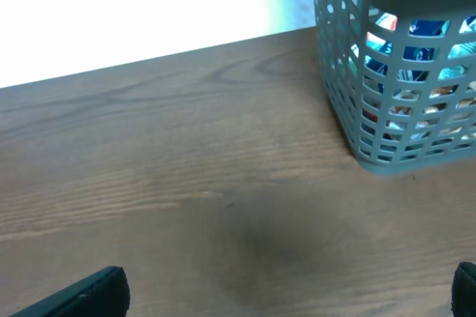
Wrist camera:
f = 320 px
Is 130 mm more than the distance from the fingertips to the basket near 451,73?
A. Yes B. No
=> B
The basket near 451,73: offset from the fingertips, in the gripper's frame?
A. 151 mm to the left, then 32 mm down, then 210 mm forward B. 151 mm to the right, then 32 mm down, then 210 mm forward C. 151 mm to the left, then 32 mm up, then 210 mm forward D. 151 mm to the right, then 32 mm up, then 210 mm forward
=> D
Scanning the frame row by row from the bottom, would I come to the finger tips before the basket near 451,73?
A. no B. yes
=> B
